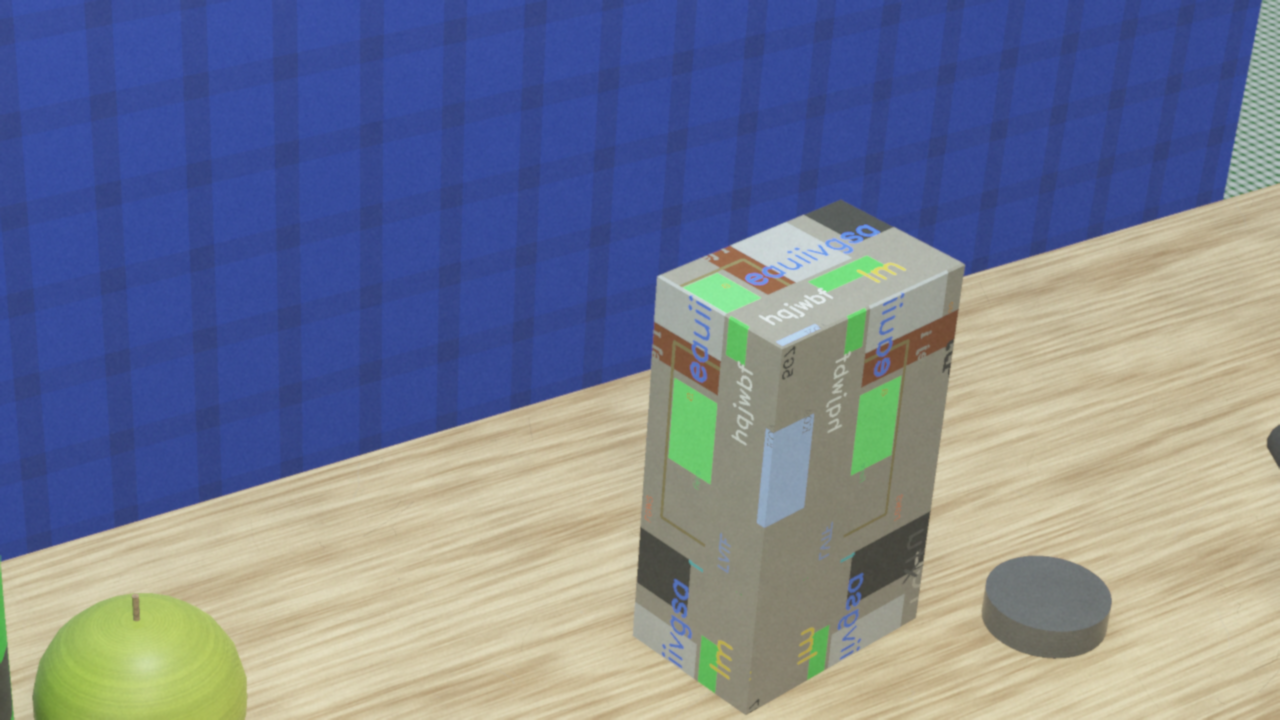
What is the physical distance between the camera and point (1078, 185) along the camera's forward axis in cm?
171.4

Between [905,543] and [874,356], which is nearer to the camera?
[874,356]

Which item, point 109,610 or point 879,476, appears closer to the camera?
point 109,610

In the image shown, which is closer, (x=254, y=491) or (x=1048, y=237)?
(x=254, y=491)

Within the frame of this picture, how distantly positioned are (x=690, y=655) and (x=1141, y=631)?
0.186m

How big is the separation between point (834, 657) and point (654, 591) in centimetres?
7.5

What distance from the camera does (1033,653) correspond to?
1038mm

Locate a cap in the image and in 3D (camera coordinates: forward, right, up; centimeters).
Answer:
(1046,606), at (104.5, 16.0, -9.7)

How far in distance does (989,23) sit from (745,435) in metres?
0.715

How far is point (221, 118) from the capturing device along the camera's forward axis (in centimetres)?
132.6

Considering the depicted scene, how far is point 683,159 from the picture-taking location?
59.54 inches

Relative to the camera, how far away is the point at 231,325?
1.391 meters

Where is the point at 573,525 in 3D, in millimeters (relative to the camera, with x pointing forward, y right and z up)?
(1097, -27, -68)

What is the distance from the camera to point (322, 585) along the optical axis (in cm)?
105.2

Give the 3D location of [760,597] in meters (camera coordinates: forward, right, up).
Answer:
(0.969, 0.044, -0.087)

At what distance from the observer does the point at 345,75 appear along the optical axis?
135.5 centimetres

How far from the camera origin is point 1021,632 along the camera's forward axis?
103.6 centimetres

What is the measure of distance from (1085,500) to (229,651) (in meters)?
0.394
